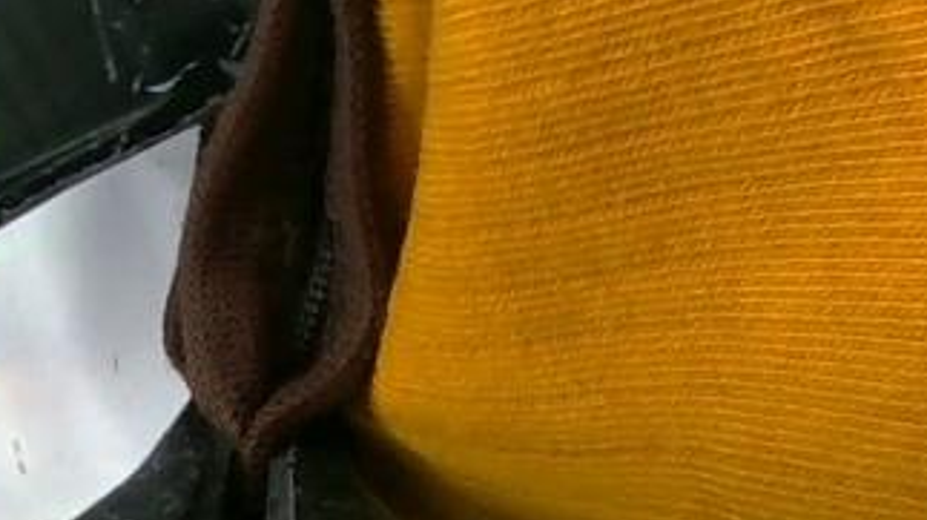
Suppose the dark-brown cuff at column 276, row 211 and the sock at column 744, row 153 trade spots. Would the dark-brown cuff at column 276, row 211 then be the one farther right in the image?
yes
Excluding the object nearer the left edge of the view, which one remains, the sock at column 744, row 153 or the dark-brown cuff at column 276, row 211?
the sock
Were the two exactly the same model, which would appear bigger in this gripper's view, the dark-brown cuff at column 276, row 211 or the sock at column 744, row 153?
the sock
